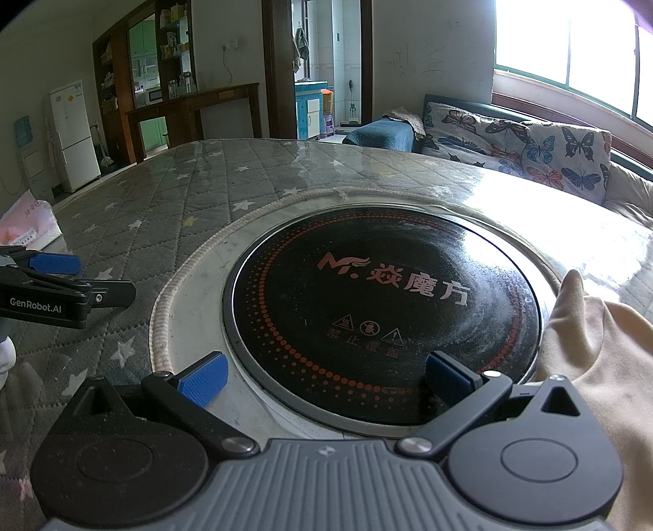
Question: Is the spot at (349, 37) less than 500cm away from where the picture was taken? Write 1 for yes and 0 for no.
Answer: 1

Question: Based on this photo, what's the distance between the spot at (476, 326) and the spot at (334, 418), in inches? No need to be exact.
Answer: Roughly 4in.

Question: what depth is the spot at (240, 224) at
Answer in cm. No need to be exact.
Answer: That's 28cm.

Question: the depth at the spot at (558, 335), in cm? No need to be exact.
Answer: The depth is 13cm.

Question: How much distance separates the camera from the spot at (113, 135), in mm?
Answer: Around 2998mm.

